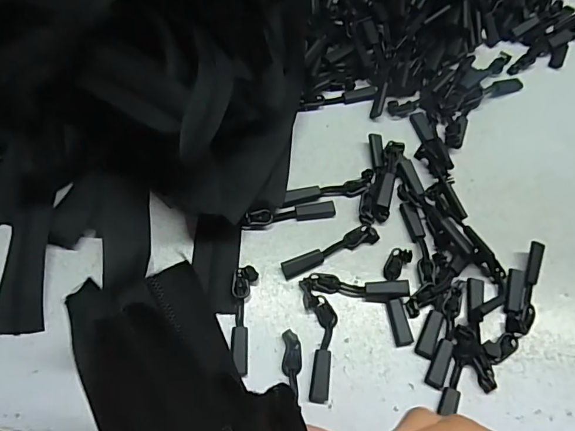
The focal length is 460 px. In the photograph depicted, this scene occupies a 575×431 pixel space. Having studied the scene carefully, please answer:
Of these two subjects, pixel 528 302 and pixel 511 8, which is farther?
pixel 511 8

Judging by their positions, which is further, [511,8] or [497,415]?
[511,8]

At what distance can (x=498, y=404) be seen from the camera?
229 mm

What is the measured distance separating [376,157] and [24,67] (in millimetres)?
209

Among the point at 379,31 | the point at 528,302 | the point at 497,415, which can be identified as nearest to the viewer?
the point at 497,415

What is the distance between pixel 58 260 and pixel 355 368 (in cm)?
17.3

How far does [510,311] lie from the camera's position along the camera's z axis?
248mm

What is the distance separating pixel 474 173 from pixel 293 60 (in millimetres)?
137

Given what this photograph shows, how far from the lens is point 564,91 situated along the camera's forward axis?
328 mm

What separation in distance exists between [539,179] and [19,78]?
12.32 inches

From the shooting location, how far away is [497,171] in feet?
0.965

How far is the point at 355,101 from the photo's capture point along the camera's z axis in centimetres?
31.7

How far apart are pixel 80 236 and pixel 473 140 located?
253 mm

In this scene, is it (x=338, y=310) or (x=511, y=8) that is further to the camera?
(x=511, y=8)

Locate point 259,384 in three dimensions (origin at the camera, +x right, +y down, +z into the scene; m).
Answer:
(-0.014, 0.085, 0.229)

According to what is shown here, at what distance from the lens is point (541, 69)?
0.334m

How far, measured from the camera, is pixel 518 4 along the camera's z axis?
1.118ft

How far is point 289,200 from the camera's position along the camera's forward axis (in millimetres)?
276

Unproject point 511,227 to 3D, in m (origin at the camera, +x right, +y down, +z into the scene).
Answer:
(0.134, 0.007, 0.274)

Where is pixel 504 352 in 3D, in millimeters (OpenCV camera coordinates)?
(112, 71, 237)

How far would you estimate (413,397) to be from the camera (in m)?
0.230

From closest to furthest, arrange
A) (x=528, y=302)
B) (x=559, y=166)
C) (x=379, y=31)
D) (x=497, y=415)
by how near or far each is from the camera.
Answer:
(x=497, y=415)
(x=528, y=302)
(x=559, y=166)
(x=379, y=31)

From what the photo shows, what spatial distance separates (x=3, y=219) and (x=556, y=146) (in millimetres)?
350
